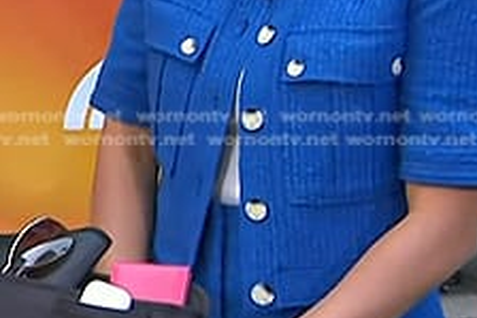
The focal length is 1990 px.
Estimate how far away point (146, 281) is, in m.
2.40
